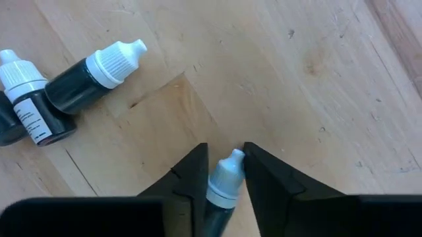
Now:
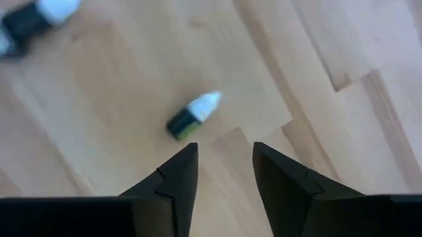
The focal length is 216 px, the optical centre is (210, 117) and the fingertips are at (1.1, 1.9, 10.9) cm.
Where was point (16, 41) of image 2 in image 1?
[62, 122]
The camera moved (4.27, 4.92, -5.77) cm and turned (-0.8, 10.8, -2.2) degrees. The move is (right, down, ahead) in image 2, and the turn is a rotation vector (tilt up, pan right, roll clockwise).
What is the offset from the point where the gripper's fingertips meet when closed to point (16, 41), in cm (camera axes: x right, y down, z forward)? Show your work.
In image 1: (62, 122)
Lens distortion: small
Without the rotation = (62, 122) rotated by (0.8, -10.8, 2.2) degrees = (-8, 112)
Parallax in y = 112 - 41 = 71 px
Pixels from centre = 112 - 117 = -5 px
Depth = (focal length × move down - pixels from centre × move ahead) / parallax = (216 × 4.92 - (-5) × (-5.77)) / 71 = (1062.72 - 28.85) / 71 = 1033.87 / 71 = 14.6 cm
Right of the camera ≈ -13.3 cm
Down from the camera ≈ -5.1 cm
From the fingertips = (right, down, depth) - fingertips = (-13.3, -5.1, 14.6) - (1.1, 1.9, 10.9) = (-14.4, -7.0, 3.7) cm
Is that point where the fingertips would close? no
